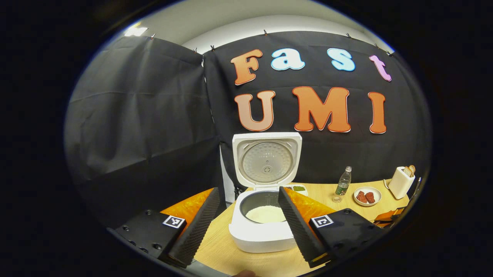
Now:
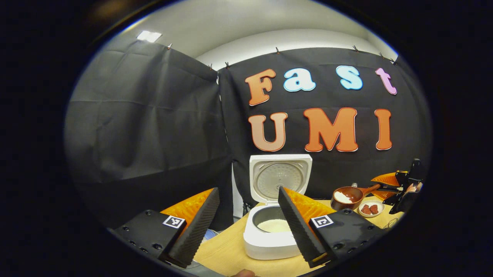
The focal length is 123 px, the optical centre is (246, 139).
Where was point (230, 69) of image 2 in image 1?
[216, 52]
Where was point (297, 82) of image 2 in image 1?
[285, 61]
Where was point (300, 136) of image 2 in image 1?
[289, 114]
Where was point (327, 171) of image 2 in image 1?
[318, 153]
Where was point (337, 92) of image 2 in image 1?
[327, 72]
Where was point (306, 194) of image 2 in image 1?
[296, 177]
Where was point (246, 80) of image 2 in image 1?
[232, 60]
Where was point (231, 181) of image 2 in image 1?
[220, 165]
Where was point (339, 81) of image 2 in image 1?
[330, 62]
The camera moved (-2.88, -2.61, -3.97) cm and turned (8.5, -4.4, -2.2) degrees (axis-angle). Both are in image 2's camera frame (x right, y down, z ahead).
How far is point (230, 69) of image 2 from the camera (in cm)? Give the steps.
Same point in image 1: (216, 52)
Lens distortion: too large to triangulate
Estimated depth ≈ 114.9 cm
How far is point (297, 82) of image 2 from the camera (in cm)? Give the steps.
Same point in image 1: (285, 61)
Lens distortion: too large to triangulate
Estimated depth ≈ 75.4 cm
